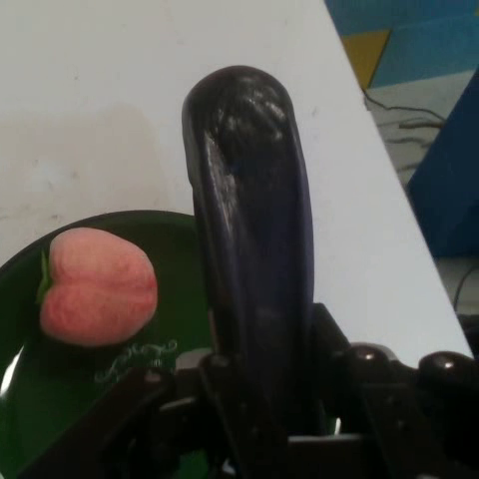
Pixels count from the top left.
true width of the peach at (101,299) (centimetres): 6
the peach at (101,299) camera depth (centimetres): 34
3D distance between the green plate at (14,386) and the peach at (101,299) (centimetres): 8
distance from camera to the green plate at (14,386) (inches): 14
